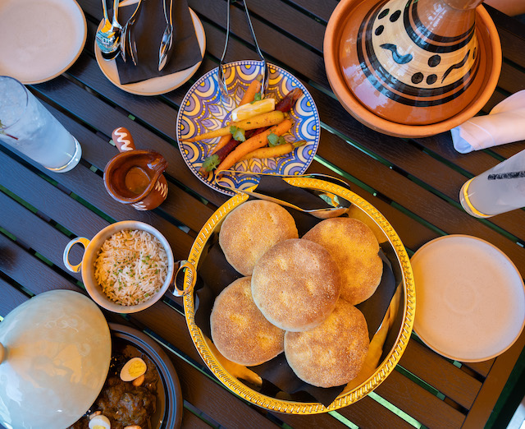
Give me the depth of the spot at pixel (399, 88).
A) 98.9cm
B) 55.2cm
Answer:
B
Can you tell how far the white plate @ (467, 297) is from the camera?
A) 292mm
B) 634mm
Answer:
B
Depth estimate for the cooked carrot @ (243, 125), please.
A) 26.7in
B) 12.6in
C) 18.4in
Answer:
A
